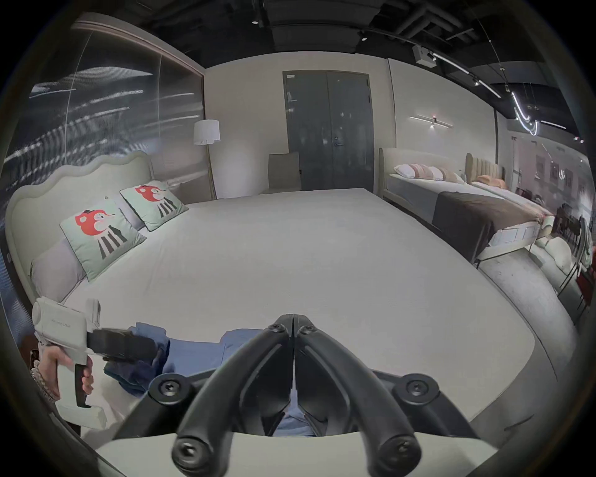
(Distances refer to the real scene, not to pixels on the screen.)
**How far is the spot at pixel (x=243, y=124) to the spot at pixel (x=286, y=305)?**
3.01 m

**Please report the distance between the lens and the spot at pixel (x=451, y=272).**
0.37 m

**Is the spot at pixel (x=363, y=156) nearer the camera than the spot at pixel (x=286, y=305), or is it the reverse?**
the spot at pixel (x=286, y=305)

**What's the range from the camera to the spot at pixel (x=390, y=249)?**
0.52 m

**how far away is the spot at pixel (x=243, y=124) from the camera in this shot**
2.41 m

